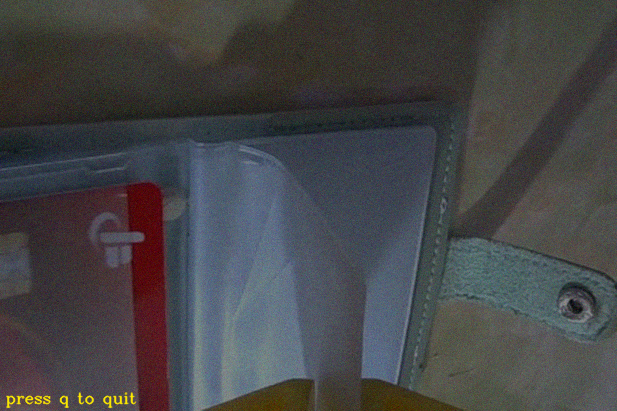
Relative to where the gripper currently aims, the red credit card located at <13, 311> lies 5 cm to the left and 1 cm up.
